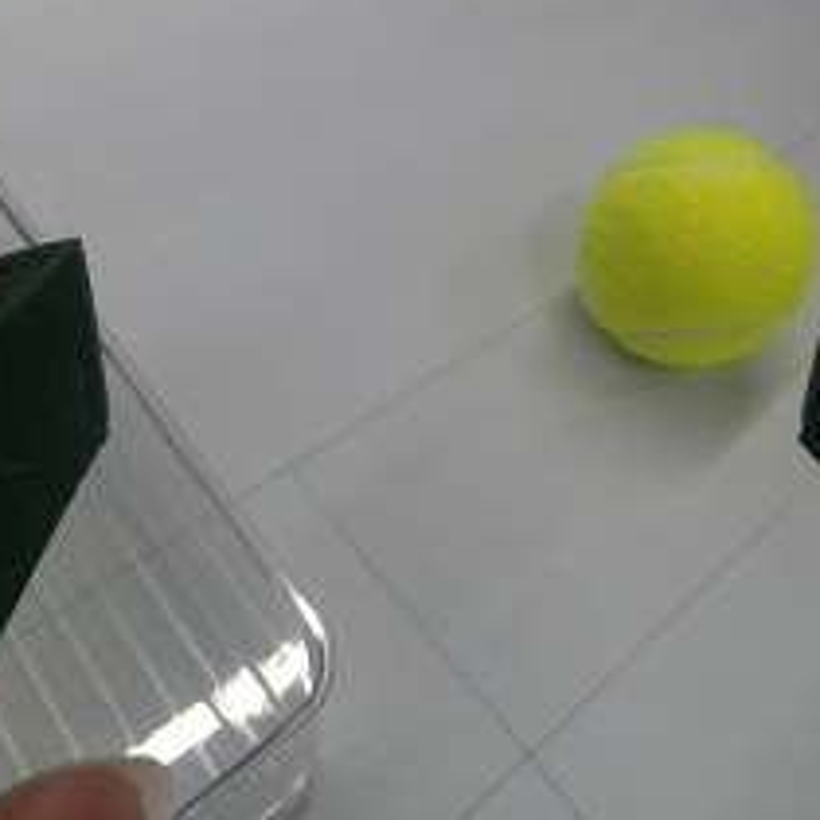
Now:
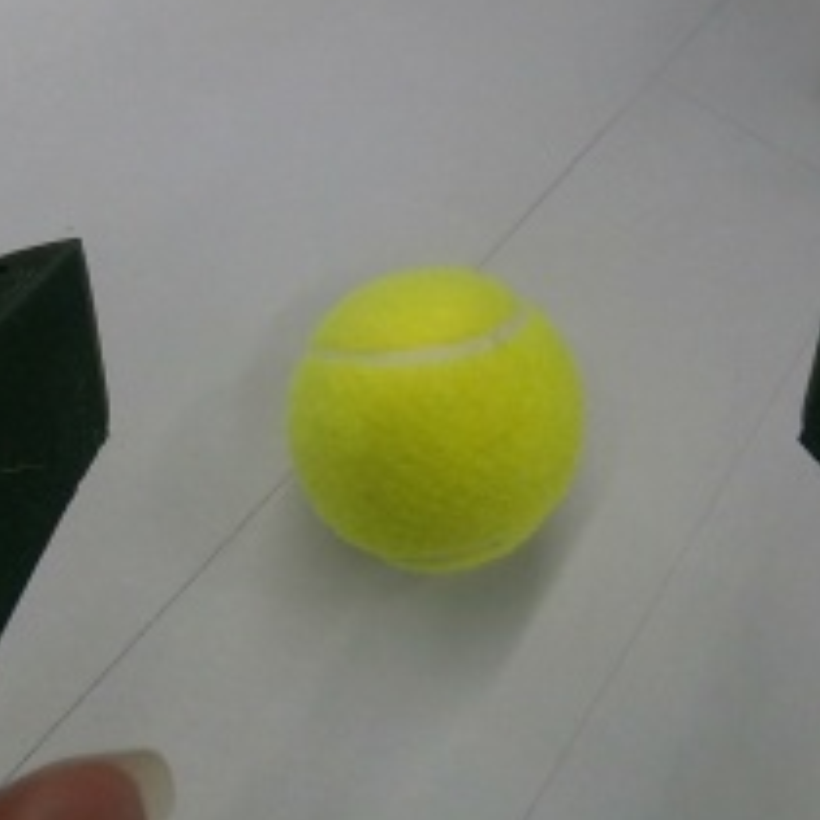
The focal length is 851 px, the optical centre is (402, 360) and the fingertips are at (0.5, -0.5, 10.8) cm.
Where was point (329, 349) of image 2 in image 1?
[628, 166]
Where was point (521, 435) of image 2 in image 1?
[777, 230]
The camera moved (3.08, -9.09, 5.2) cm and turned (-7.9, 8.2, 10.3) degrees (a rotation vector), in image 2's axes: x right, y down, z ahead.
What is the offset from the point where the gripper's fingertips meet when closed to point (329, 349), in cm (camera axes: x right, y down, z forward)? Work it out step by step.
Match in image 1: (628, 166)
Lens distortion: small
Corrected for the turn = (628, 166) rotated by (7.9, -8.2, -10.3) degrees = (460, 17)
Parallax in y = 17 - 349 = -332 px
Pixels from centre = 17 - 360 = -343 px
Depth = (focal length · move down - pixels from centre · move ahead) / parallax = (851 · (-9.09) - (-343) · 5.2) / (-332) = (-7735.59 - (-1783.6)) / (-332) = -5951.99 / (-332) = 17.9 cm
Right of the camera = (x - centre x) · depth / focal length = (329 - 402) · 17.9 / 851 = -1.5 cm
Down from the camera = (y - centre y) · depth / focal length = (349 - 360) · 17.9 / 851 = -0.2 cm
Offset = (right, down, depth) - fingertips = (-1.5, -0.2, 17.9) - (0.5, -0.5, 10.8) = (-2.0, 0.3, 7.1) cm
Between the fingers? no
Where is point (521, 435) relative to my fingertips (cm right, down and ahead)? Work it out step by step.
Match in image 1: (777, 230)
Lens distortion: small
Corrected for the turn = (777, 230) rotated by (7.9, -8.2, -10.3) degrees = (611, 62)
Parallax in y = 62 - 435 = -373 px
Pixels from centre = 62 - 360 = -298 px
Depth = (focal length · move down - pixels from centre · move ahead) / parallax = (851 · (-9.09) - (-298) · 5.2) / (-373) = (-7735.59 - (-1549.6)) / (-373) = -6185.99 / (-373) = 16.6 cm
Right of the camera = (x - centre x) · depth / focal length = (521 - 402) · 16.6 / 851 = 2.3 cm
Down from the camera = (y - centre y) · depth / focal length = (435 - 360) · 16.6 / 851 = 1.5 cm
Offset = (right, down, depth) - fingertips = (2.3, 1.5, 16.6) - (0.5, -0.5, 10.8) = (1.8, 2.0, 5.8) cm
Between the fingers? no
